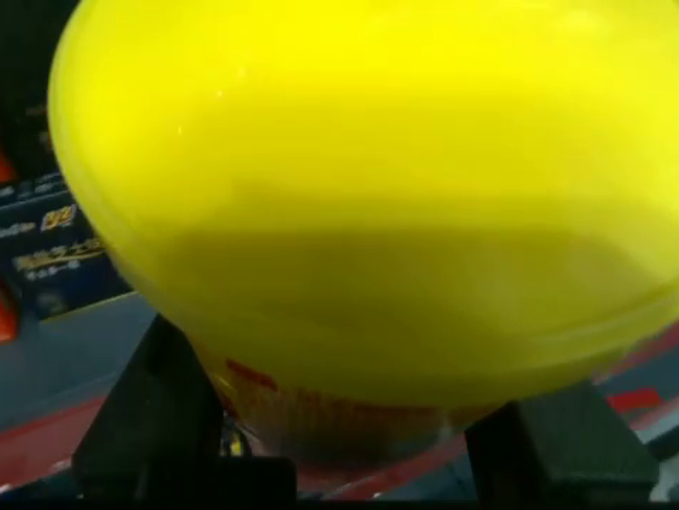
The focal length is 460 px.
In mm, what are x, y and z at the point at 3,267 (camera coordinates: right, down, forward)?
(-218, 8, 277)

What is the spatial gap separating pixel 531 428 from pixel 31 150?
479mm

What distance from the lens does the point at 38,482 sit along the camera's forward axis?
271 millimetres

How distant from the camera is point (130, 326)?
0.322 meters

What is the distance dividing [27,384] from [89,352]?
4.2cm

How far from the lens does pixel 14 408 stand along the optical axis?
0.271m

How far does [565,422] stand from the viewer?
3.38 inches

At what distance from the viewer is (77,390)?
0.283 metres

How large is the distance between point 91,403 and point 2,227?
123mm

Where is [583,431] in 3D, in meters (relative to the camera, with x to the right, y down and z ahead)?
(0.043, 0.031, 0.084)

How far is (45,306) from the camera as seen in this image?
0.310 meters

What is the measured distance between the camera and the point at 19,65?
0.391 metres

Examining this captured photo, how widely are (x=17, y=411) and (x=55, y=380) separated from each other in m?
0.028

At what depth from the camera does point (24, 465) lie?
0.870 ft

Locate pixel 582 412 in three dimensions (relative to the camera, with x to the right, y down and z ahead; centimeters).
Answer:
(4.5, 2.9, 8.9)

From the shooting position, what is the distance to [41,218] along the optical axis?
272 millimetres
